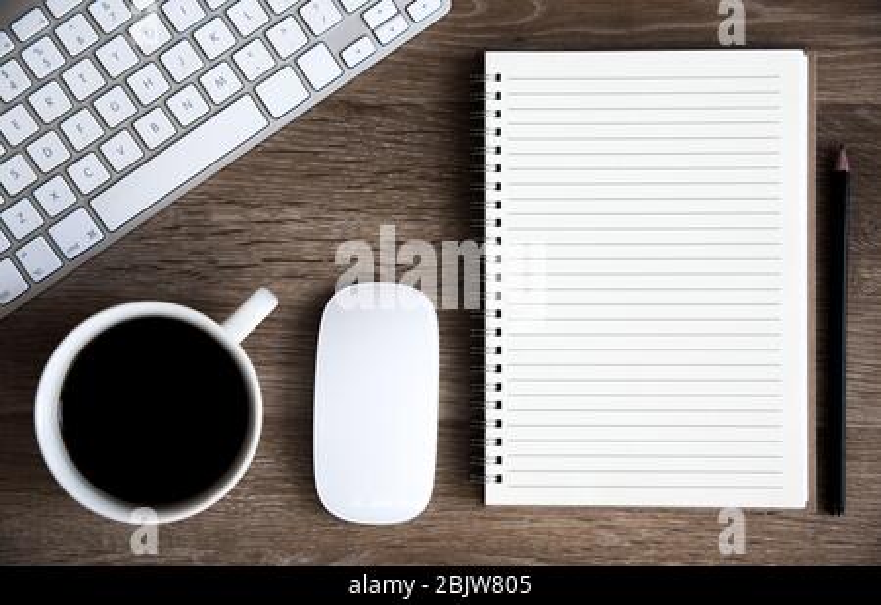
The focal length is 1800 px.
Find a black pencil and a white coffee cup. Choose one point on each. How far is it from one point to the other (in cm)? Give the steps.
Black pencil: pixel (836, 335), depth ≈ 85.0 cm
White coffee cup: pixel (89, 335), depth ≈ 79.0 cm
Difference in the image plane ≈ 34.1 cm
Depth difference = 85.0 - 79.0 = 6.0 cm
Distance = √(difference in the image plane² + depth difference²) = √(34.1² + 6.0²) = 34.6 cm
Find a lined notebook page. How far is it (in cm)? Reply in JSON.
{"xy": [647, 279], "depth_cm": 85.1}
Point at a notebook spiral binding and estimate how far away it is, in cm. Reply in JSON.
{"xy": [490, 282], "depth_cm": 85.0}
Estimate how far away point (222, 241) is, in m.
0.860
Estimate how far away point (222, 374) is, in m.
0.809
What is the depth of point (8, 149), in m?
0.843
